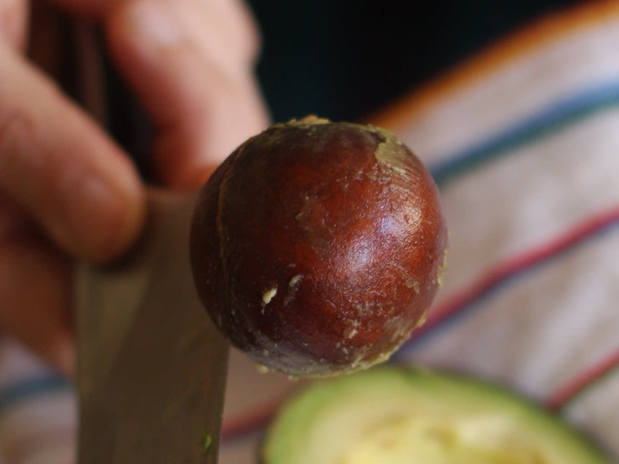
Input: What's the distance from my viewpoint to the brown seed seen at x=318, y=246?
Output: about 188 mm
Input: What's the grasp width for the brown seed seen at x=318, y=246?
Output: about 37 mm
